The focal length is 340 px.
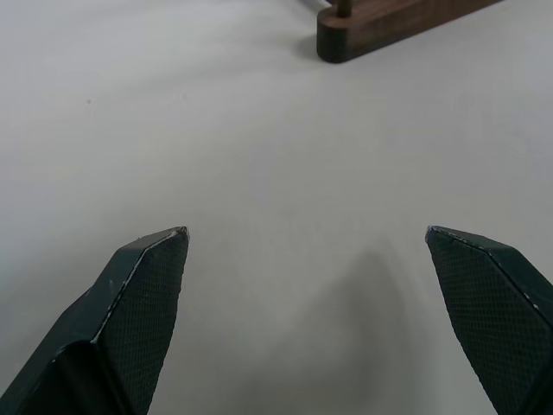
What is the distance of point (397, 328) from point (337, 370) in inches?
0.89

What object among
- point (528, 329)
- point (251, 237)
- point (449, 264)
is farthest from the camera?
point (251, 237)

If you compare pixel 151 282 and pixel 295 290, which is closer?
pixel 151 282

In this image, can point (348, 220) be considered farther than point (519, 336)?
Yes

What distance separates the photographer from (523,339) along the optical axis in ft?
0.204

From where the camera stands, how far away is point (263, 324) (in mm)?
107

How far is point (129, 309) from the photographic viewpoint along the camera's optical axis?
0.210ft

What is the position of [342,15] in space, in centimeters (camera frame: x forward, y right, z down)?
(18.9, 3.7, -10.8)

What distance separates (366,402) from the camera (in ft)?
0.303

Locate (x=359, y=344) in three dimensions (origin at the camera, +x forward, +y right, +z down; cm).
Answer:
(10.3, 2.5, 4.1)

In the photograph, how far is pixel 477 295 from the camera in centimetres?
7.6

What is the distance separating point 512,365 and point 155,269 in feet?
0.248

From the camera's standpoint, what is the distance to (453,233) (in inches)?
3.51

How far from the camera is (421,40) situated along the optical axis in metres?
0.204

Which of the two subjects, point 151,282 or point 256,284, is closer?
point 151,282

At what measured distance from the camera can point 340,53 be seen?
19.1 centimetres

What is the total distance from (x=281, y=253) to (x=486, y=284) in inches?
2.60

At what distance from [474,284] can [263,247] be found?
69 millimetres

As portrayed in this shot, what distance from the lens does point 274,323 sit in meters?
0.108

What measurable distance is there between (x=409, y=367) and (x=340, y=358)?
1.9 cm

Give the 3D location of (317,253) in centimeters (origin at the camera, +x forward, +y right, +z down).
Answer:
(12.2, 1.4, 1.6)

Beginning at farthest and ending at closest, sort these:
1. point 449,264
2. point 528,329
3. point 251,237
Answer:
point 251,237 > point 449,264 > point 528,329

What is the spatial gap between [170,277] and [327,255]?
0.057m
